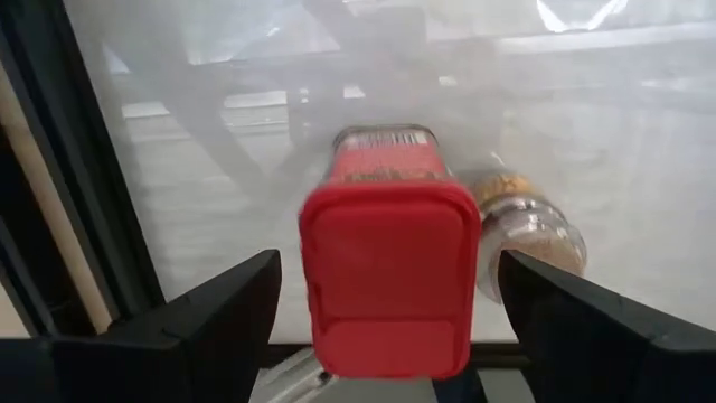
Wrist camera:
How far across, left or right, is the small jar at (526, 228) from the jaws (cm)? Looks like 4.6 centimetres right.
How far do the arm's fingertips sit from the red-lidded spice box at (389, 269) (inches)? My estimate: 0.7 inches.
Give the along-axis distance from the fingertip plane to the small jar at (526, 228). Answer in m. That'd be 0.015 metres.
